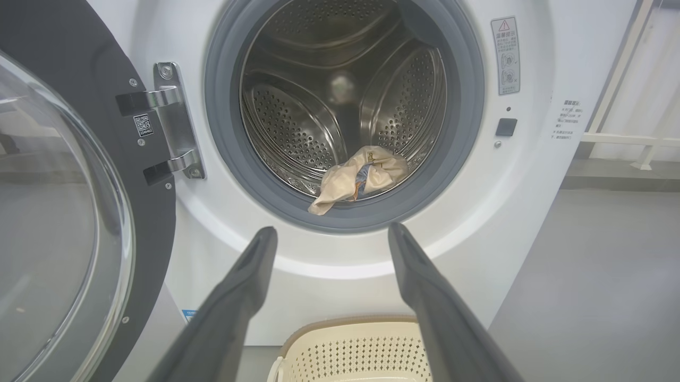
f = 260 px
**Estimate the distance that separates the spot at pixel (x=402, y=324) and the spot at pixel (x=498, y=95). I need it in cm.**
38.1

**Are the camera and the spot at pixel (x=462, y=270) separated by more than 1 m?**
No

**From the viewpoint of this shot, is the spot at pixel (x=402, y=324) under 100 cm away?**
Yes

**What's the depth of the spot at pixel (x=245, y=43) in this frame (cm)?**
27.4

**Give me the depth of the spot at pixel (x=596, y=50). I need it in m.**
0.262

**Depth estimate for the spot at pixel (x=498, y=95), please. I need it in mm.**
302

